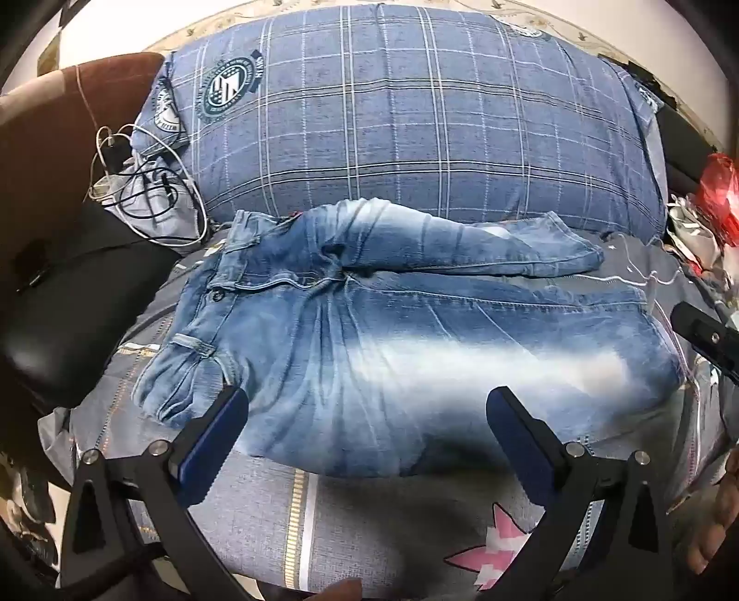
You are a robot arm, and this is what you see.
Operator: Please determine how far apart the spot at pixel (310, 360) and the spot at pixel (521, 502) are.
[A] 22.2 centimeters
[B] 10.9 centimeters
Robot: [A] 22.2 centimeters
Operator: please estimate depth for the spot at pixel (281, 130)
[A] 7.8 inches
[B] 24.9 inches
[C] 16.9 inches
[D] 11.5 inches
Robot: [C] 16.9 inches
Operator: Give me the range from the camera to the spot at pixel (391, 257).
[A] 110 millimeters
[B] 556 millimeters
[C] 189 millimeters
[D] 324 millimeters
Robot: [D] 324 millimeters
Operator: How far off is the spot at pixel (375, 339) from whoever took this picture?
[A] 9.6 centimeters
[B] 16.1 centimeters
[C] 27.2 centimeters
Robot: [C] 27.2 centimeters
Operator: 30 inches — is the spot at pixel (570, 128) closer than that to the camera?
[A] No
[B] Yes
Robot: [B] Yes
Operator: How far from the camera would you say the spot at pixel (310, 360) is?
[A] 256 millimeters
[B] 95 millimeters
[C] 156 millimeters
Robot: [A] 256 millimeters
